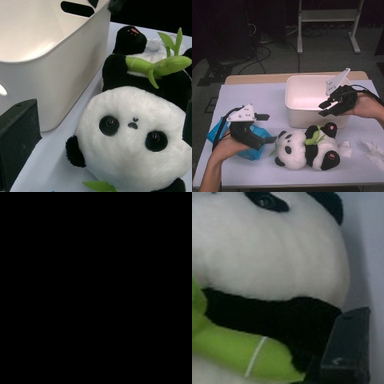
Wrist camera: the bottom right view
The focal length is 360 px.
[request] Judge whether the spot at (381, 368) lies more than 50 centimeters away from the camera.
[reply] no
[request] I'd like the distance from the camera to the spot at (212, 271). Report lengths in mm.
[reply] It's about 191 millimeters away.
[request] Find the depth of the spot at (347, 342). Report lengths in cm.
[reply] Estimated at 8 centimeters.
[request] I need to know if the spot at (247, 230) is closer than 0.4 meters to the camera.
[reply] yes
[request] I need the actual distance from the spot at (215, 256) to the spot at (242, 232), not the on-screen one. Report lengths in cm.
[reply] Looks like 2 centimeters.
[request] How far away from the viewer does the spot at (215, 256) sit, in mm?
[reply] I'd say 189 millimeters.
